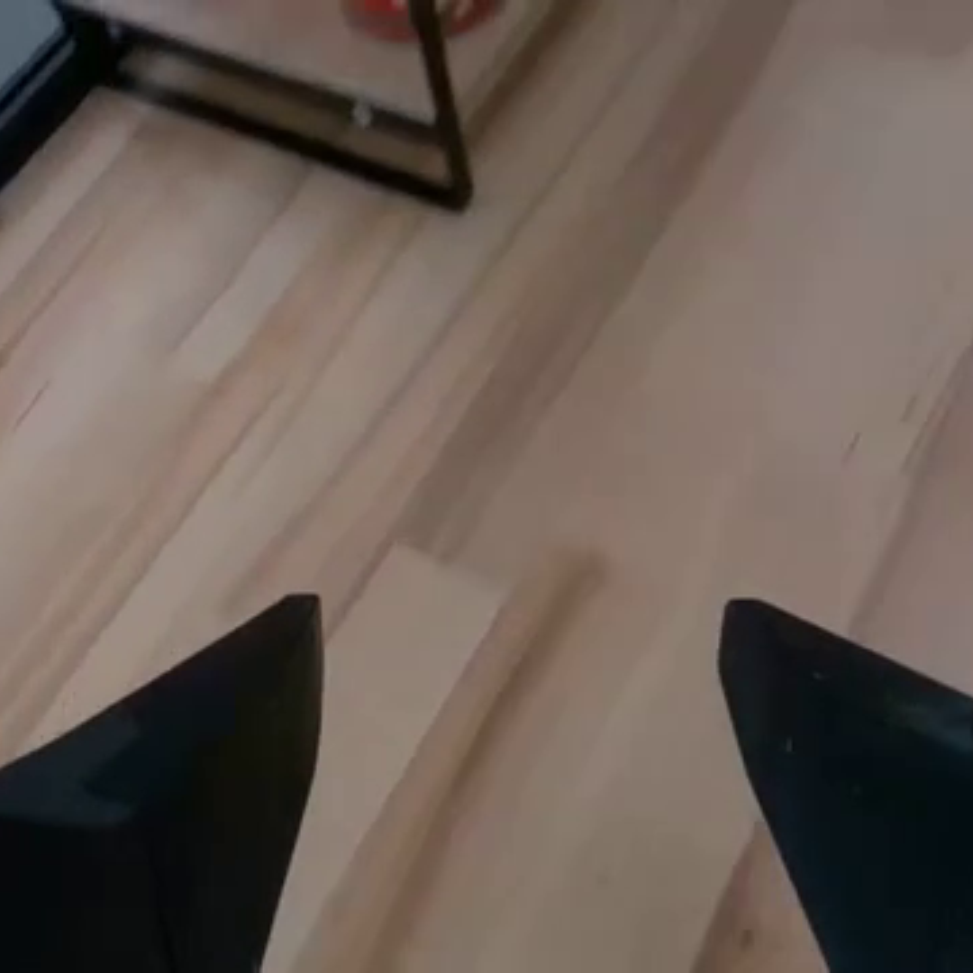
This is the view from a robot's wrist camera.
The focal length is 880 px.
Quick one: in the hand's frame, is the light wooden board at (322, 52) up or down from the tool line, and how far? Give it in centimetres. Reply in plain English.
According to the wrist camera, the light wooden board at (322, 52) sits relative to the claw's center line at 10.0 cm up.
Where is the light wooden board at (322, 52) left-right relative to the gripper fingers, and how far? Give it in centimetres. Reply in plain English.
Compared with the fingertips, the light wooden board at (322, 52) sits off to the side by 6.2 cm left.
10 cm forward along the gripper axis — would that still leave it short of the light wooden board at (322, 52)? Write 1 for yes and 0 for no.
1
